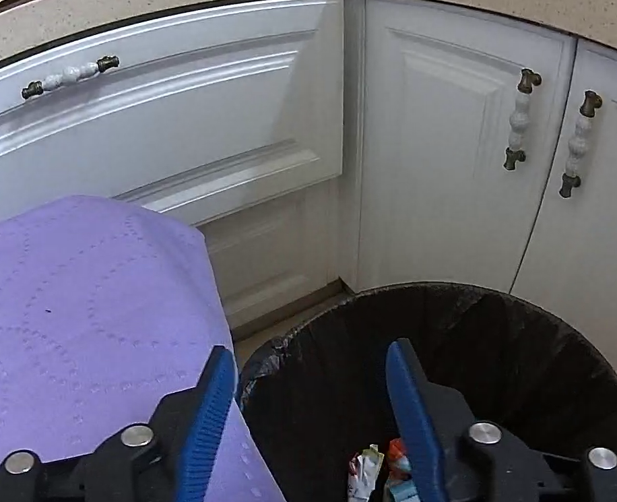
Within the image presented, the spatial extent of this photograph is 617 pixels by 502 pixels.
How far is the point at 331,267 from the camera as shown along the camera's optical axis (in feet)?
2.94

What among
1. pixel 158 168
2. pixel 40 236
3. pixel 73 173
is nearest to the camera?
pixel 40 236

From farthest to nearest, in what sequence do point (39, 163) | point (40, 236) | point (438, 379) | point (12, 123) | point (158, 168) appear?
point (158, 168)
point (39, 163)
point (12, 123)
point (438, 379)
point (40, 236)

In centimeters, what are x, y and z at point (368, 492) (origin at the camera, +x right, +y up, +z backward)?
(5.1, -20.4, -30.4)

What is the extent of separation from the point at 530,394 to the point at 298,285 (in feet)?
2.05

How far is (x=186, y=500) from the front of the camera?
2.56 inches

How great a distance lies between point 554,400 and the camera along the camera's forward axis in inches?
10.62

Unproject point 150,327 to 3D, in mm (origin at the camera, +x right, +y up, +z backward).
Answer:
(-77, -37, -189)

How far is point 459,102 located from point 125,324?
0.46m

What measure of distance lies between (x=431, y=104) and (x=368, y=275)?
401mm

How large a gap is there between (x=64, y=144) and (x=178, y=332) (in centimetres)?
37.6

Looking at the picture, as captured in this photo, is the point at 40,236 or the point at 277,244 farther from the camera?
the point at 277,244

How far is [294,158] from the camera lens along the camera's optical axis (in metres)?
0.64

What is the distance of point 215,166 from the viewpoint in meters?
0.57

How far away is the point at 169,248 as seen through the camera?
285 millimetres

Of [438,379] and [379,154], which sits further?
[379,154]

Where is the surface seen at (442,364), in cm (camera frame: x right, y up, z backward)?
(11.5, -9.8, -33.4)

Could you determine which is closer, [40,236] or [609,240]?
[40,236]

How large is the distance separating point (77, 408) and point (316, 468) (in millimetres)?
209

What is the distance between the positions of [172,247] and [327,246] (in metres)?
0.57

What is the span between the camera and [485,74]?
0.42 metres

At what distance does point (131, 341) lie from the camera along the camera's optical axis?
0.18 meters

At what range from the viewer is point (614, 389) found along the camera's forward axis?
8.59 inches
